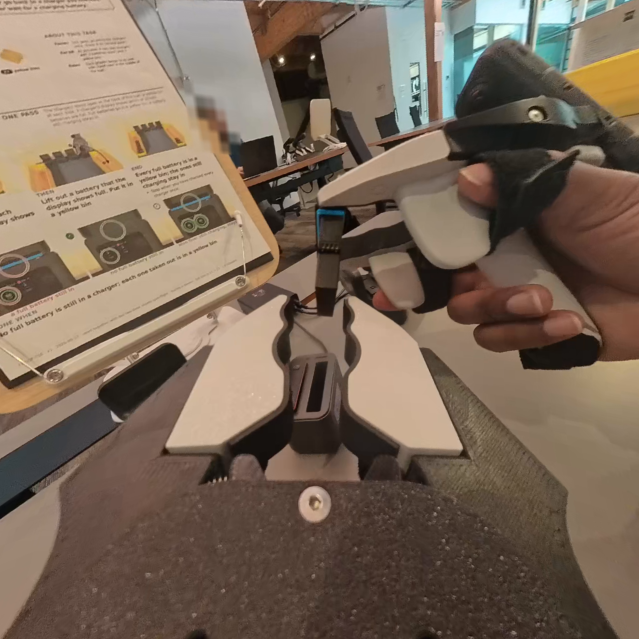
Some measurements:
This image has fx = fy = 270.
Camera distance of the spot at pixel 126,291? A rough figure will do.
0.28m.

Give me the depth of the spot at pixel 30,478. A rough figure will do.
0.29m.

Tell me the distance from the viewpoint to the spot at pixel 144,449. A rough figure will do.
0.06m.

